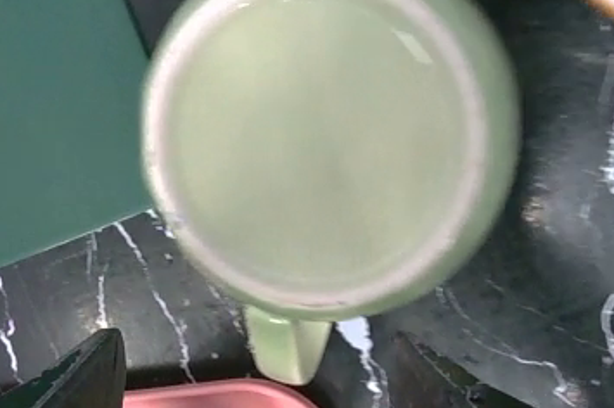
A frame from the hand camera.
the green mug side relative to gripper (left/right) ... Right.
